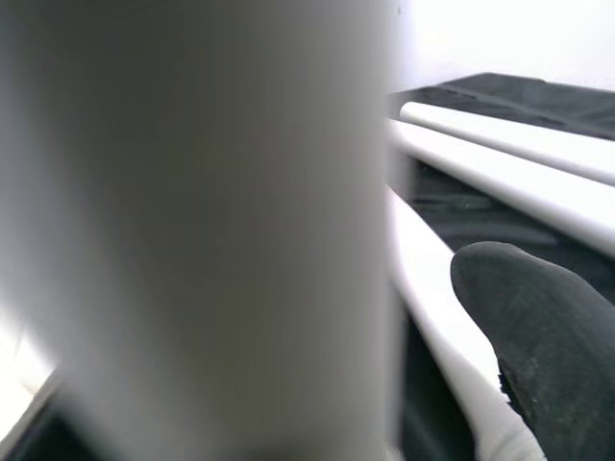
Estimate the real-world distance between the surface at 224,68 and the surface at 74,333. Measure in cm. 5.2 cm
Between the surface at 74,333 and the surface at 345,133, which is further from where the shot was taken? the surface at 345,133
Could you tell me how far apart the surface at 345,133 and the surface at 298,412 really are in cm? 5.8 cm
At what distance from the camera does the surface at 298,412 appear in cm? 6.6 cm
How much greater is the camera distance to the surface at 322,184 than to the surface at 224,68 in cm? 2.4 cm
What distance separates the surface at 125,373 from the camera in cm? 6.7 cm
